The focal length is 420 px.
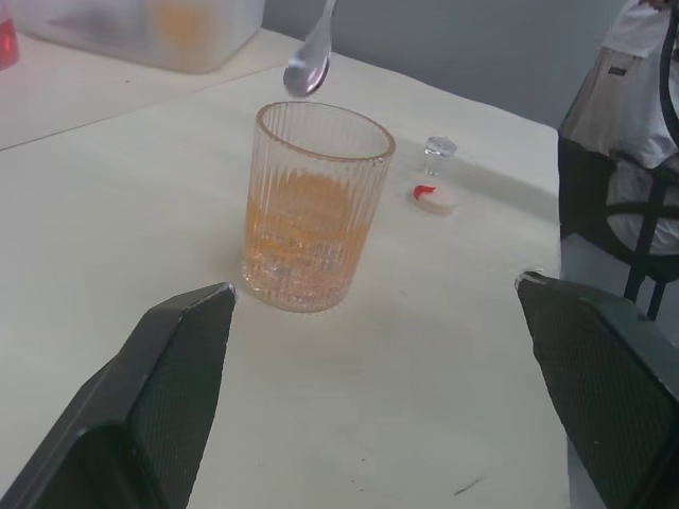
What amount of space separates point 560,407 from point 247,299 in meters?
0.18

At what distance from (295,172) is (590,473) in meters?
0.16

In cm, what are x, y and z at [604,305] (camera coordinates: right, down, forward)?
(4.7, 1.0, 7.5)

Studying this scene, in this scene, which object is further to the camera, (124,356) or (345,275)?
(345,275)

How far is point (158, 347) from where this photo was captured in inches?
2.64

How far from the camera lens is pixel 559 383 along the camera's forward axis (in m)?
0.08

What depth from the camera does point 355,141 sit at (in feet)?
0.79

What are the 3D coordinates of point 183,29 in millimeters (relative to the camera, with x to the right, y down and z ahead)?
(-167, -237, 440)

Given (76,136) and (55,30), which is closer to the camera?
(76,136)

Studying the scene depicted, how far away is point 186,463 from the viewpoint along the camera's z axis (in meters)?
0.07

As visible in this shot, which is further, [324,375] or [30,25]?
[30,25]

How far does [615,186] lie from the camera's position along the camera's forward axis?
1.15 m

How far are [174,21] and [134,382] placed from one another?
47.7cm

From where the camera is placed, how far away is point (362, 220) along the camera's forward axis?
0.698 feet

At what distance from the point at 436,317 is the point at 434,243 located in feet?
0.27

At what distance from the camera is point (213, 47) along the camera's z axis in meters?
0.47

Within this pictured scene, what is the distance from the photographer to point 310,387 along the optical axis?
19.4 cm

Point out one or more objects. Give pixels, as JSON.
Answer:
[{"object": "glass", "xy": [313, 213]}]
